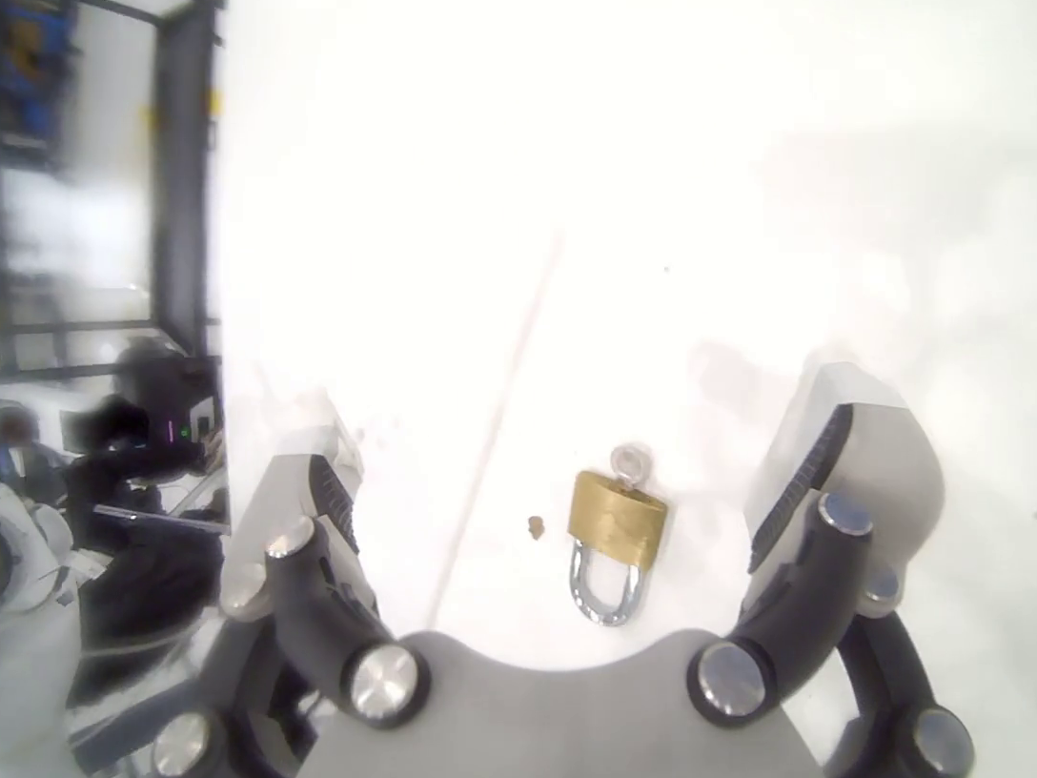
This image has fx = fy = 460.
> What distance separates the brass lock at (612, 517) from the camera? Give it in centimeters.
About 21.0 centimeters.
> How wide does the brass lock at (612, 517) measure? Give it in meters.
About 0.045 meters.
